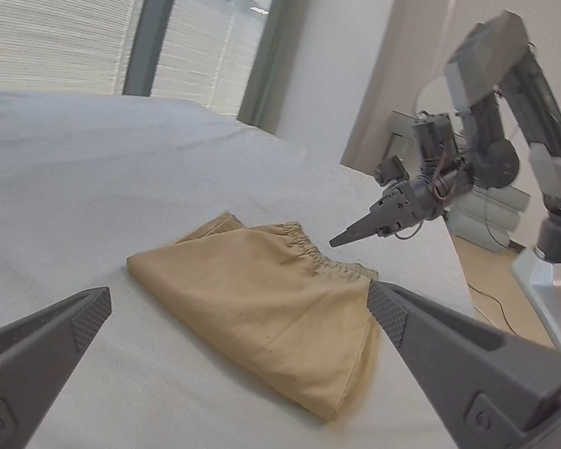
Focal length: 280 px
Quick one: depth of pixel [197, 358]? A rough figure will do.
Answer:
24 centimetres.
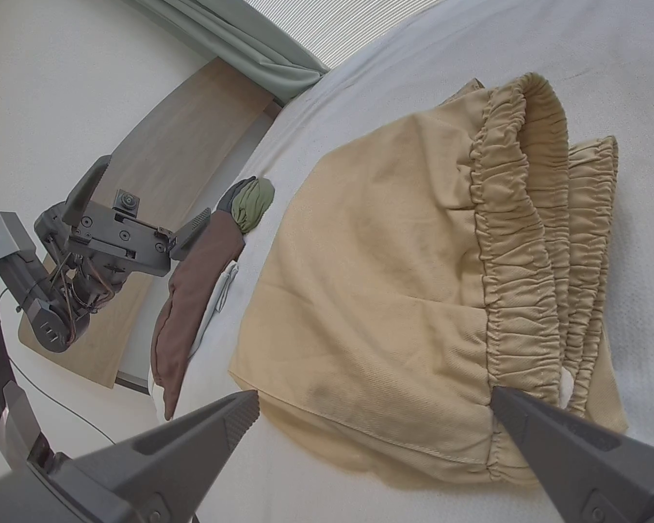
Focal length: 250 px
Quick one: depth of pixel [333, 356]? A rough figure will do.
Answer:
12 centimetres.
